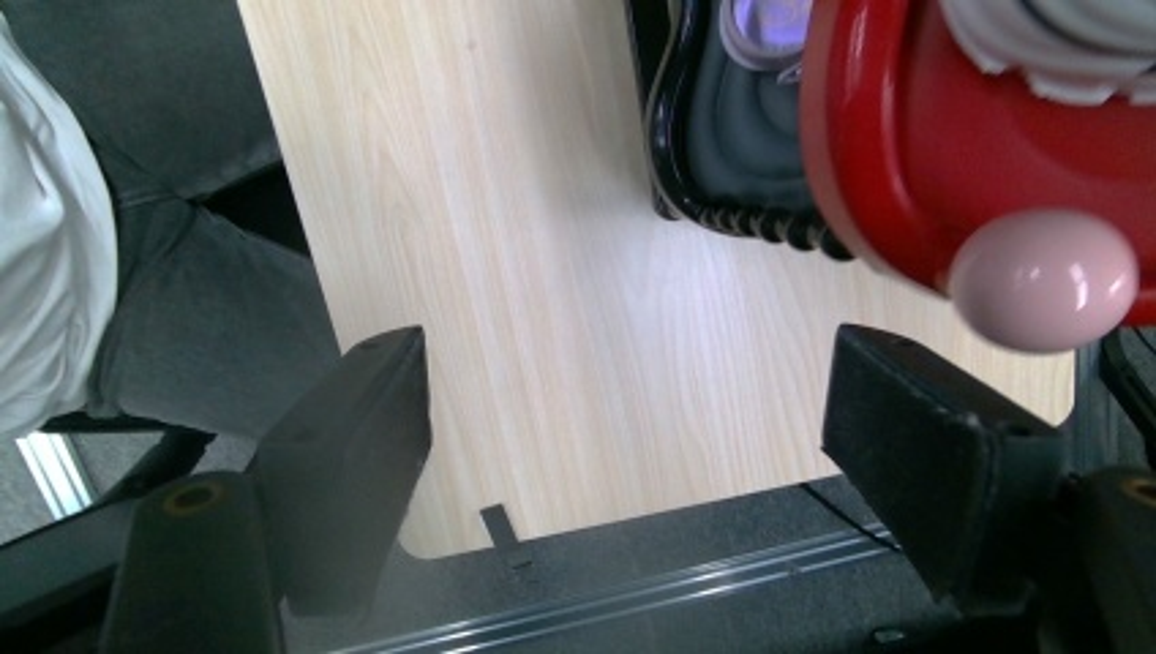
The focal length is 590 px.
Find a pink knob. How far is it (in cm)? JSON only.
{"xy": [1042, 279], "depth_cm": 11.8}
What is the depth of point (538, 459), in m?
0.50
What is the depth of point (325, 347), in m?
0.53
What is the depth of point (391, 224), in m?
0.45
